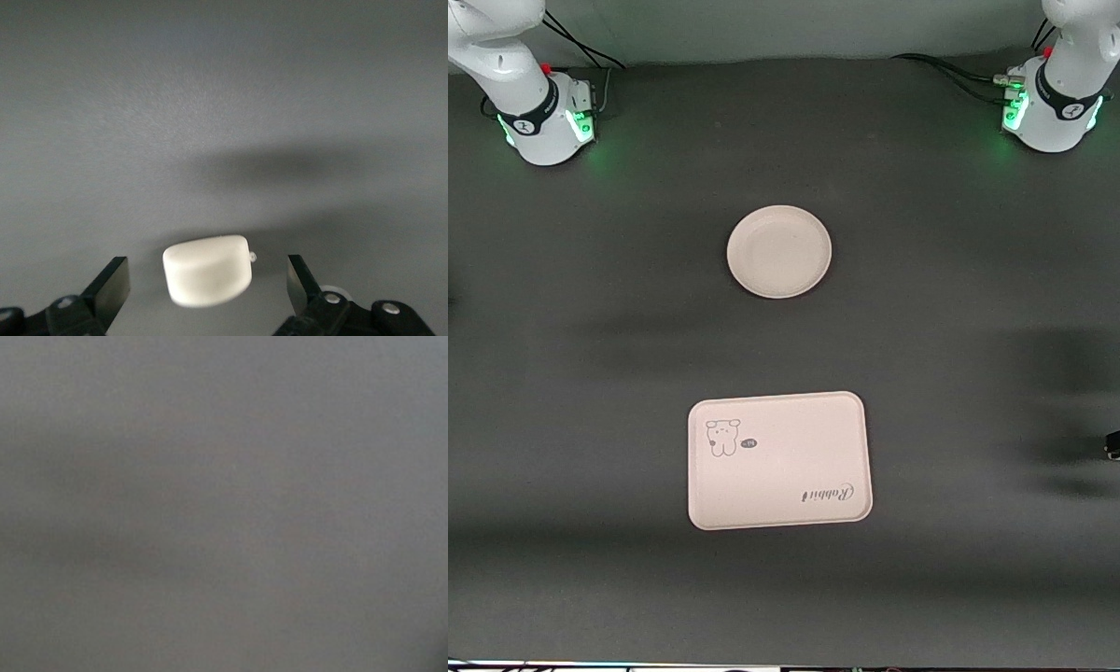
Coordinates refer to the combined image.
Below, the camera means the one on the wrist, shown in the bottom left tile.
the spot at column 95, row 580 camera depth: 53.3 cm
depth at the spot at column 167, row 427: 48.8 cm
the spot at column 91, row 611 observed depth: 54.3 cm
distance from camera to the spot at column 414, row 371: 46.1 cm
the spot at column 302, row 452 depth from viewpoint: 48.6 cm
the spot at column 167, row 362 distance to camera: 47.3 cm
depth of the spot at column 437, row 608: 51.6 cm
